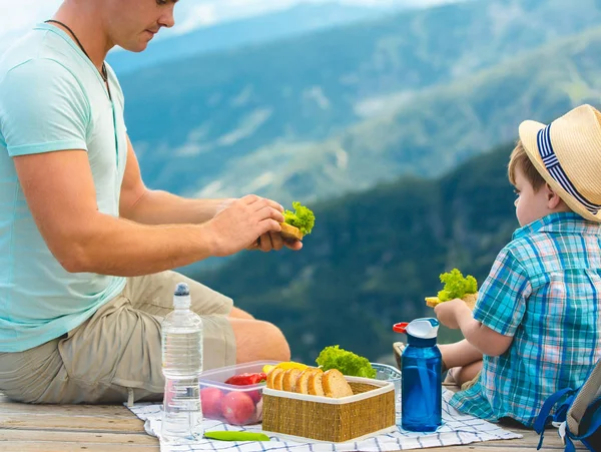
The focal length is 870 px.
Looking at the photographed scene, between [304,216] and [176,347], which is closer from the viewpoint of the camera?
[176,347]

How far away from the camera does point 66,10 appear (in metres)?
3.33

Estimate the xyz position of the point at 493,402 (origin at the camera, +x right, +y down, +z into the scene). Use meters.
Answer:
(0.72, 0.66, 3.24)

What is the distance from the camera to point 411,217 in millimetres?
26531

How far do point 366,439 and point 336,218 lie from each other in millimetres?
21985

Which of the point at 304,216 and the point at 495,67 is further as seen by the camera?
the point at 495,67

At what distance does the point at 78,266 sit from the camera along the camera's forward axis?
2.97 m

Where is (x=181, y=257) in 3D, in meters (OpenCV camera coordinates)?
(-0.42, 0.11, 3.11)

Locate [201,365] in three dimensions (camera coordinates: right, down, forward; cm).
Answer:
(-36, 51, 321)

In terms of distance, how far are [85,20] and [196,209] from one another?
1.06 metres

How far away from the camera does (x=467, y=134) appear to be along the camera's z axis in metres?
27.3

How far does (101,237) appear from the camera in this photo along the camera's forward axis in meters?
2.94

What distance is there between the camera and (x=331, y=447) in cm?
288

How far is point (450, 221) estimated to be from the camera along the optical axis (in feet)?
89.2

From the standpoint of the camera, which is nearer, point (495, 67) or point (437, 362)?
point (437, 362)

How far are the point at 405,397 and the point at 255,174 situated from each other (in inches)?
966

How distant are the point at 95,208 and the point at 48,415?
0.92m

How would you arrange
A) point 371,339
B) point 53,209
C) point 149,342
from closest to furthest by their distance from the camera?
1. point 53,209
2. point 149,342
3. point 371,339

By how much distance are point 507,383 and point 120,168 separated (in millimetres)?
1705

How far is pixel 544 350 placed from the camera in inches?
120

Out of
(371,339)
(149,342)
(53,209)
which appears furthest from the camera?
(371,339)

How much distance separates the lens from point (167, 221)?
4082 millimetres

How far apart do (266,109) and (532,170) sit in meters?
24.6
